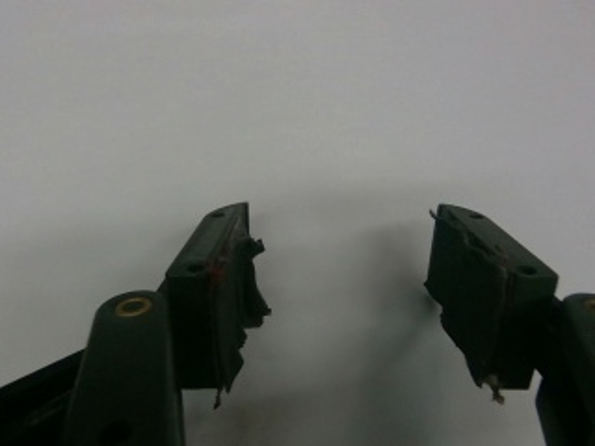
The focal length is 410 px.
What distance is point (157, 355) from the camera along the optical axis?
6.1 cm

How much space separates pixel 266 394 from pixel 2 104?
15.2 cm

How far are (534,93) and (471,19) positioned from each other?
0.045 metres

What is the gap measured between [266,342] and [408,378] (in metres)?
0.050

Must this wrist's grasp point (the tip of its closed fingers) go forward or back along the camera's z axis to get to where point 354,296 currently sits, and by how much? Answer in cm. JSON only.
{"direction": "forward", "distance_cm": 3.4}

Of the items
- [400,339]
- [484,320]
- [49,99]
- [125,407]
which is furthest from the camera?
[49,99]

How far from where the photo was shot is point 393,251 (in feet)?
0.492

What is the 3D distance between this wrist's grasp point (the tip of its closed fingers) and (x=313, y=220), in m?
0.042

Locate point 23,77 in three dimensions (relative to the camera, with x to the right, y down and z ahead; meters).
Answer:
(-0.112, -0.060, 0.166)

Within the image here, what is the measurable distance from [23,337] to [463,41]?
21.0cm

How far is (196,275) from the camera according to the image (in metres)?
0.074

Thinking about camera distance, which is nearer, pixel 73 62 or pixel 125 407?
pixel 125 407

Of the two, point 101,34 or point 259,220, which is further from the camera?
point 101,34

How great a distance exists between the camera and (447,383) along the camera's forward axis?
13.7cm

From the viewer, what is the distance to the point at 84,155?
0.514 feet

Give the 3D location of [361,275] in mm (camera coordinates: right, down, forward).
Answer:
(24, 19, 147)

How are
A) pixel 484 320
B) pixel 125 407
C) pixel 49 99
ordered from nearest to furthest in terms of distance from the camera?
pixel 125 407
pixel 484 320
pixel 49 99

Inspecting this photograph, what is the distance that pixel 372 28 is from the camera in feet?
0.585

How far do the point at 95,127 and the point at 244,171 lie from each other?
62 mm

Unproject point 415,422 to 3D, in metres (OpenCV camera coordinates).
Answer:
(0.040, 0.067, 0.134)

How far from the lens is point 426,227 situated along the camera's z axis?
0.503 ft

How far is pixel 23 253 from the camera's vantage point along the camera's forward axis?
145 millimetres

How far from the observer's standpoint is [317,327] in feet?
0.465

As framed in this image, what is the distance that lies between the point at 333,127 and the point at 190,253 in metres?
0.100

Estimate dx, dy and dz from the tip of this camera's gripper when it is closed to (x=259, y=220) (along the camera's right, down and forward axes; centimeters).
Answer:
(-2.6, -0.3, 4.1)

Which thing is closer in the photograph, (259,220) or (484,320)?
(484,320)

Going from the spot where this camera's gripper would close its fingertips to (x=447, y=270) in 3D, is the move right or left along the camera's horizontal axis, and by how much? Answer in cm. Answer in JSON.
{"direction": "right", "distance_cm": 2.5}
